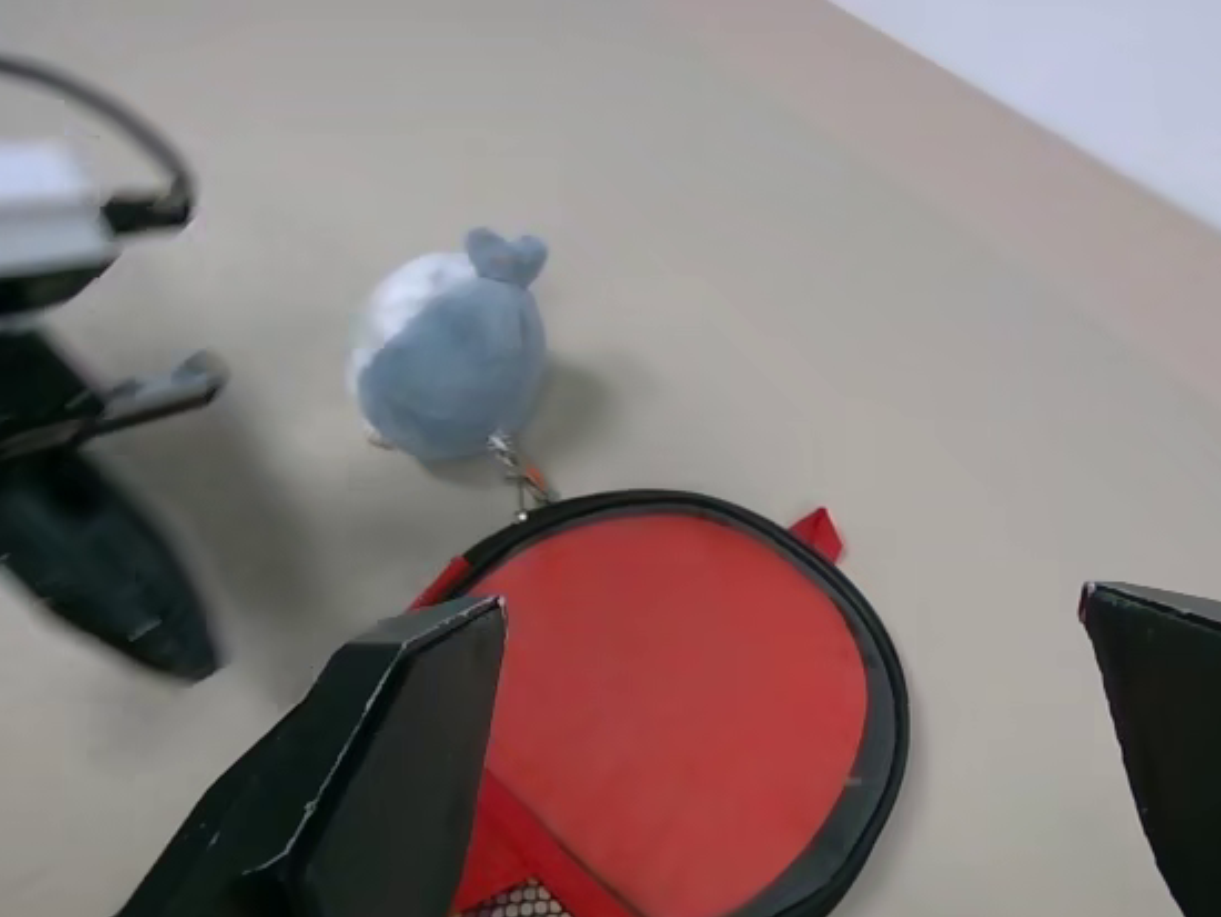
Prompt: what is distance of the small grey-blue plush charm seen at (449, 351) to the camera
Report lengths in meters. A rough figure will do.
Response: Depth: 0.30 m.

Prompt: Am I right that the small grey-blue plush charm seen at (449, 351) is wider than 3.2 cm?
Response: Yes

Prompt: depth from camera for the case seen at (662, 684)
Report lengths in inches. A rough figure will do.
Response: Close to 12 in.

